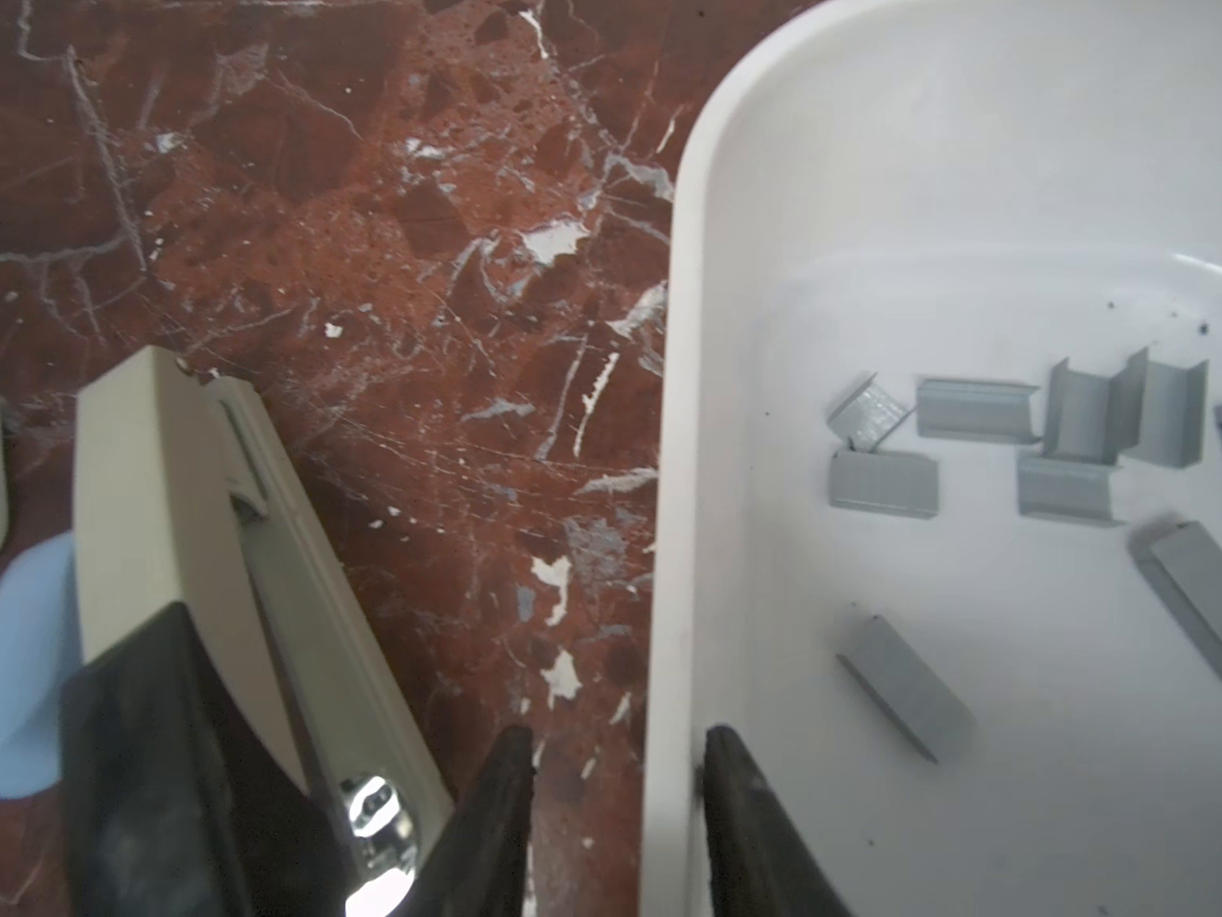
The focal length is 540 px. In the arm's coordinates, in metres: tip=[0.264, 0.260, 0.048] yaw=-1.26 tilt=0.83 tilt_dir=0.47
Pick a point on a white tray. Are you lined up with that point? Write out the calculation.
White tray: at (694, 294)
Spot straight below the gripper: (633, 723)
Offset right in the image ≈ 0.020 m
Offset up in the image ≈ 0.067 m
Image right, in the arm's axes = (cos(yaw), sin(yaw)) = (cos(-1.26), sin(-1.26)) = (0.306, -0.952)
Image up, in the arm's axes = (-sin(yaw), cos(yaw)) = (0.952, 0.306)
Move = offset right * image right + offset up * image up = 0.020 * (0.306, -0.952) + 0.067 * (0.952, 0.306) = (0.070, 0.001) m
Goal = tip + move = (0.264, 0.260) + (0.070, 0.001) = (0.334, 0.261) m
Distance to move = sqrt(0.070^2 + 0.001^2) = 0.070 m
Lined up (within 0.02 m)? 0.070 >= 0.02, so no
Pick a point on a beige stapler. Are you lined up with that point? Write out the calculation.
Beige stapler: at (155, 499)
Spot straight below the gripper: (633, 723)
Offset right in the image ≈ -0.098 m
Offset up in the image ≈ 0.045 m
Image right, in the arm's axes = (cos(yaw), sin(yaw)) = (cos(-1.26), sin(-1.26)) = (0.306, -0.952)
Image up, in the arm's axes = (-sin(yaw), cos(yaw)) = (0.952, 0.306)
Move = offset right * image right + offset up * image up = -0.098 * (0.306, -0.952) + 0.045 * (0.952, 0.306) = (0.013, 0.107) m
Goal = tip + move = (0.264, 0.260) + (0.013, 0.107) = (0.277, 0.367) m
Distance to move = sqrt(0.013^2 + 0.107^2) = 0.108 m
Lined up (within 0.02 m)? 0.108 >= 0.02, so no
